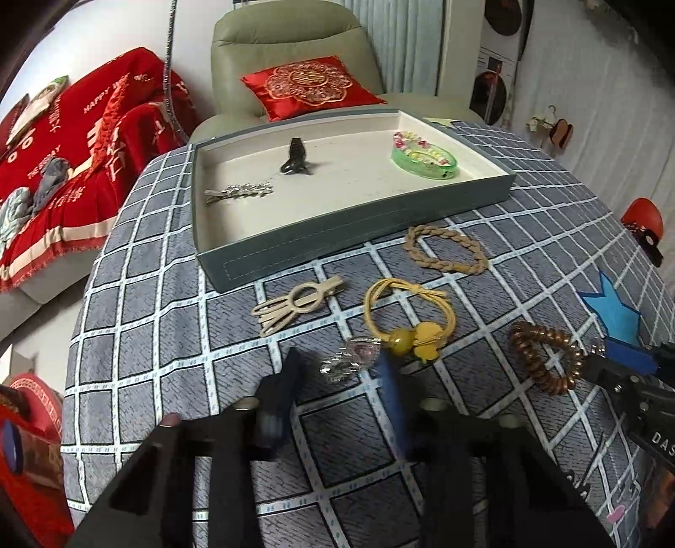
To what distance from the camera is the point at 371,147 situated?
0.281 meters

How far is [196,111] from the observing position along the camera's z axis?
104.9cm

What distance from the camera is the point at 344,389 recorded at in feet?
0.392

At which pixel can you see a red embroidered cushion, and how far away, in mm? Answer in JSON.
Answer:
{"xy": [311, 86], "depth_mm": 679}

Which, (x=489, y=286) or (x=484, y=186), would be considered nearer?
(x=489, y=286)

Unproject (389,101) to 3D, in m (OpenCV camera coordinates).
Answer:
(0.178, -0.684, 0.764)

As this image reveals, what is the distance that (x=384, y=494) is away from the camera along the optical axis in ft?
0.288

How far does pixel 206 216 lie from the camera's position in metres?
0.187

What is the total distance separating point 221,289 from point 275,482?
11.4 centimetres

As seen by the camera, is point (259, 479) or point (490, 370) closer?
point (259, 479)

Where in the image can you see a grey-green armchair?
(291,40)

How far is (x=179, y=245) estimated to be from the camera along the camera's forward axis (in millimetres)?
182

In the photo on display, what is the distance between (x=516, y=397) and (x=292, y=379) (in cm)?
12.0

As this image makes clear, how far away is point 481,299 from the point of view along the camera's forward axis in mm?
151

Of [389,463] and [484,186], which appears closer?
[389,463]

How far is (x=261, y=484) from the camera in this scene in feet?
0.294

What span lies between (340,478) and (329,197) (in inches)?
7.83

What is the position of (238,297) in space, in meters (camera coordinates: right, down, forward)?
(-0.063, 0.006, 0.152)

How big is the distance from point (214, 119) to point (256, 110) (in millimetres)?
295
